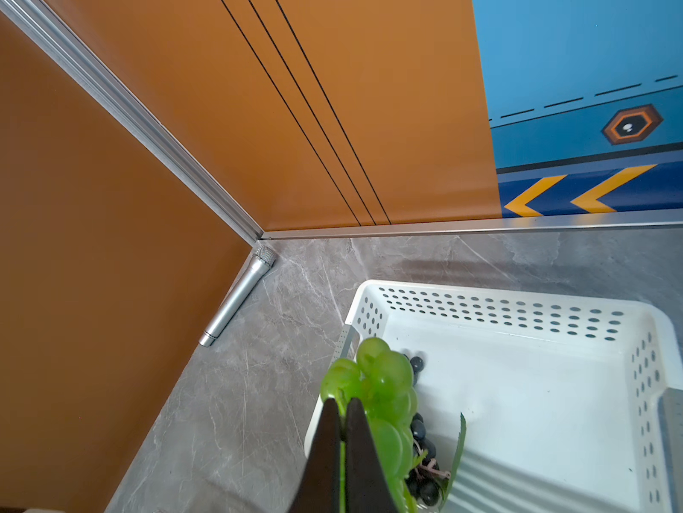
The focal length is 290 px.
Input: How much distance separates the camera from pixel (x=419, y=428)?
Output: around 306 millimetres
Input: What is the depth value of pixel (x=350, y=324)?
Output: around 378 millimetres
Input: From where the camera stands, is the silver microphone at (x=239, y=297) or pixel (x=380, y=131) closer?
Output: pixel (x=380, y=131)
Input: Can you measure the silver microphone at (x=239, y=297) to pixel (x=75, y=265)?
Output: around 288 millimetres
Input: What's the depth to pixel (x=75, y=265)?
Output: around 519 millimetres
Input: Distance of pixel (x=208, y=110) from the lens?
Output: around 528 millimetres
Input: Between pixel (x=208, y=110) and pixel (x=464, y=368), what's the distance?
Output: around 577 millimetres
